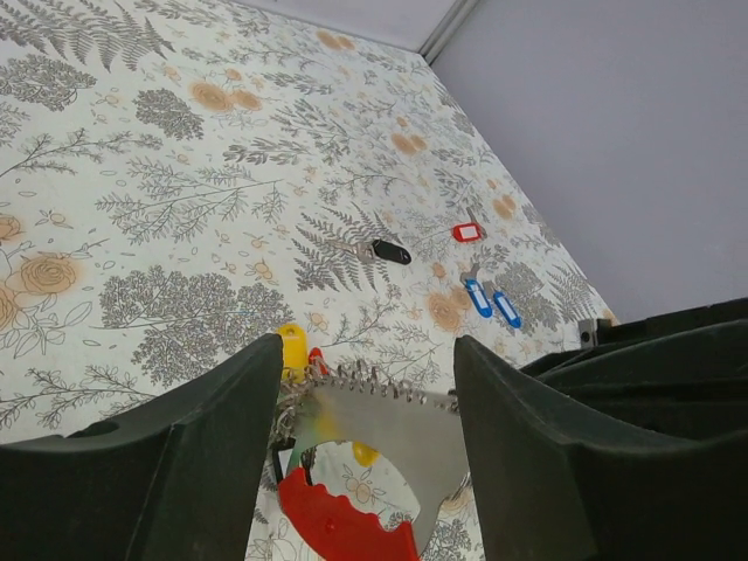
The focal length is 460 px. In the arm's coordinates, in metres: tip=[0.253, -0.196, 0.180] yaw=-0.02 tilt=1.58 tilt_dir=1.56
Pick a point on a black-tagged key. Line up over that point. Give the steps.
Black-tagged key: at (386, 250)
Going straight down, the gripper lands at: (205, 481)
Offset right in the picture ≈ 0.122 m
Offset up in the picture ≈ 0.242 m
Picture right, in the arm's axes = (cos(yaw), sin(yaw)) = (cos(-0.02), sin(-0.02)) = (1.000, -0.020)
Picture up, in the arm's axes = (-sin(yaw), cos(yaw)) = (0.020, 1.000)
Move = offset right × picture right + offset up × picture up = 0.122 × (1.000, -0.020) + 0.242 × (0.020, 1.000) = (0.127, 0.240) m
New position = tip + move = (0.253, -0.196) + (0.127, 0.240) = (0.380, 0.044) m
Distance to move = √(0.127² + 0.240²) = 0.272 m
Lined up already (within 0.02 m)? 0.272 ≥ 0.02, so no
